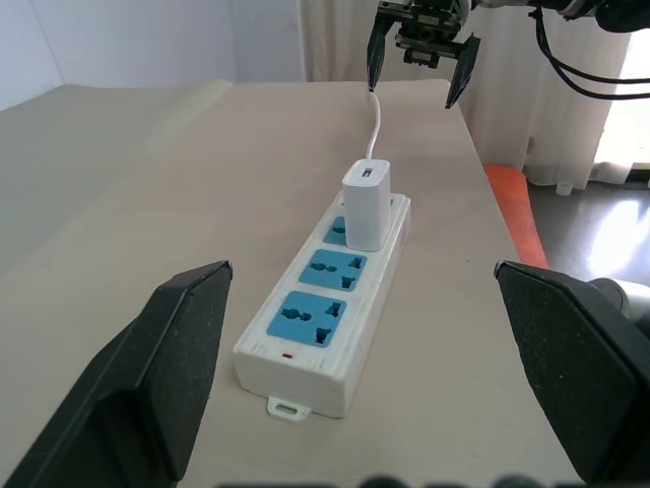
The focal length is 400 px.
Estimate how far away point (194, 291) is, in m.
0.08
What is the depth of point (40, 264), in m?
0.33
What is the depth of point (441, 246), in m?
0.31
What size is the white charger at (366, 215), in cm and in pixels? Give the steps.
Actual span ≈ 5.8 cm
Endpoints: (365, 159), (368, 250)
Span in pixels = sqrt((368 - 365)^2 + (250 - 159)^2) = 91 px
